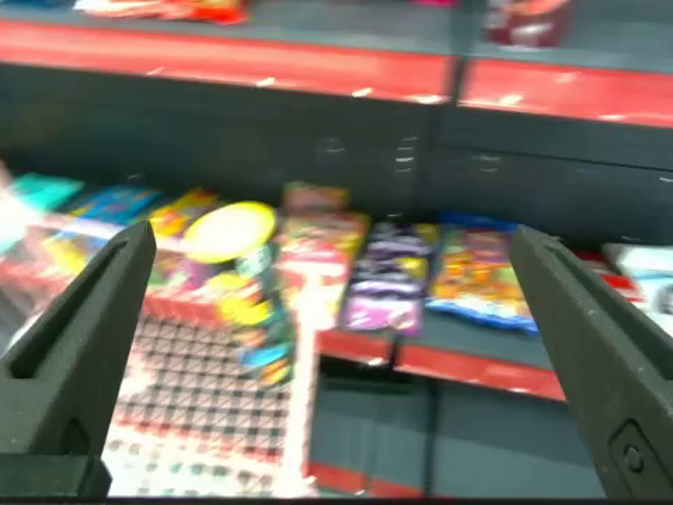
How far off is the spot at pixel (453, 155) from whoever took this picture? About 79.5 cm
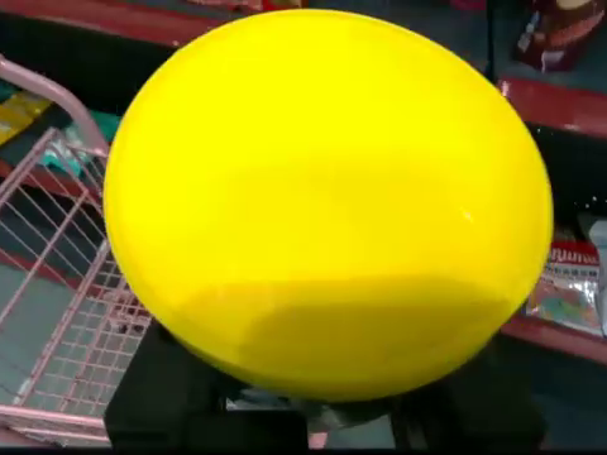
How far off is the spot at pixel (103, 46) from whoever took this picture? About 88.8 cm
